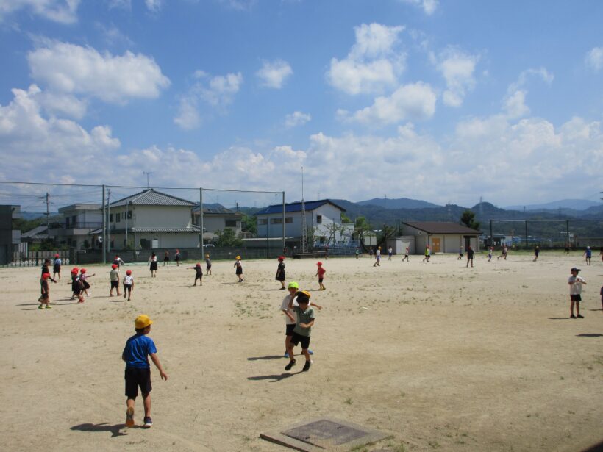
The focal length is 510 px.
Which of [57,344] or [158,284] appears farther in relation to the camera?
[158,284]

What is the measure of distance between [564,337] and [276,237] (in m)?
61.0

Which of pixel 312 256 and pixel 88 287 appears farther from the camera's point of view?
pixel 312 256

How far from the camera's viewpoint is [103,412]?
7.12 metres

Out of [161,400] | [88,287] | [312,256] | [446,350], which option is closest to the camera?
[161,400]

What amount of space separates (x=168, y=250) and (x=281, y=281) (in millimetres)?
28572

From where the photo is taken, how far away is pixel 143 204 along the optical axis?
5959cm

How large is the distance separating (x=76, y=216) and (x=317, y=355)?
6907cm

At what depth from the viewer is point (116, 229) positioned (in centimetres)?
6150

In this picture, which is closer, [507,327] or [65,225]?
[507,327]

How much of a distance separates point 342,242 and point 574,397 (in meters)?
59.4

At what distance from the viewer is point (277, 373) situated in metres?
9.03

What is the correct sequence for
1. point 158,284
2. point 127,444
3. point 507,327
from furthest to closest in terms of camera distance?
1. point 158,284
2. point 507,327
3. point 127,444

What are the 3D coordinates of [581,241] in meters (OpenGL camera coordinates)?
(40.92, -2.26, -75.19)

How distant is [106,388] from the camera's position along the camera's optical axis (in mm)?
8234

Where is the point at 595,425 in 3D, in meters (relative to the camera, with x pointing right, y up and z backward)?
(3.62, -2.47, -6.34)

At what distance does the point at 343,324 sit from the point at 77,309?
368 inches

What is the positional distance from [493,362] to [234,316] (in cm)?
812

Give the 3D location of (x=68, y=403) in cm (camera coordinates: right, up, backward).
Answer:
(-339, -258, -746)

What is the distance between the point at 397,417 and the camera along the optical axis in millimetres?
6770

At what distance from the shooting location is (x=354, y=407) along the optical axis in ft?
23.6

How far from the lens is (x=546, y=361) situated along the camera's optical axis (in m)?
9.41

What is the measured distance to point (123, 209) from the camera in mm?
61000
